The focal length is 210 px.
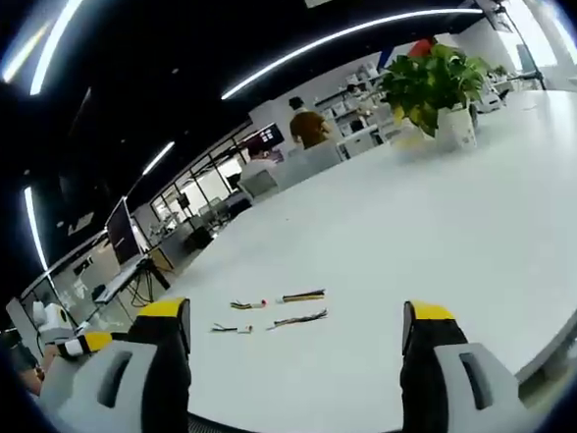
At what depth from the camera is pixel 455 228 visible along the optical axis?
226mm

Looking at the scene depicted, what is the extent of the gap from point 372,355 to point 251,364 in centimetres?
14.9

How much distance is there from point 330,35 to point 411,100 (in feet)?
13.90

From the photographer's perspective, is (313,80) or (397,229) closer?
(397,229)

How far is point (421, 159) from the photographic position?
52.6 centimetres

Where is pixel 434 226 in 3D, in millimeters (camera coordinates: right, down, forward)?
(221, 16, 261)

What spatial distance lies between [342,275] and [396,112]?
486mm

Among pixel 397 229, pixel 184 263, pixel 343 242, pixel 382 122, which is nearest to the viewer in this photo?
pixel 397 229

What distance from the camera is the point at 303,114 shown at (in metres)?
2.36

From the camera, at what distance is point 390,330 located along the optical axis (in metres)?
0.17

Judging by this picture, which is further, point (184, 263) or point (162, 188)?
point (162, 188)

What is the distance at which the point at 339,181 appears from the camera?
2.657ft

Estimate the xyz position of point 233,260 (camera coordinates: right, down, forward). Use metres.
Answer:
(-0.168, 0.134, 0.606)

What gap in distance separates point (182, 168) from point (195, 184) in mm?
682

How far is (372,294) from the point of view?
0.23 m

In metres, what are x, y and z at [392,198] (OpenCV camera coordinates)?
(0.229, -0.039, 0.421)

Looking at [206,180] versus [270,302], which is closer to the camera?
[270,302]

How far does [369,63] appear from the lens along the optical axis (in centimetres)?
429.3

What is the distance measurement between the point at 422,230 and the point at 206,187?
6.04 meters

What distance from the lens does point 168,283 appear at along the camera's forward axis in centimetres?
83.5

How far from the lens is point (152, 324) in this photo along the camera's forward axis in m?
0.07

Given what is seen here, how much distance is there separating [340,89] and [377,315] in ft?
18.89

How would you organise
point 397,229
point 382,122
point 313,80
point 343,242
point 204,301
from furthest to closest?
point 313,80 → point 382,122 → point 204,301 → point 343,242 → point 397,229
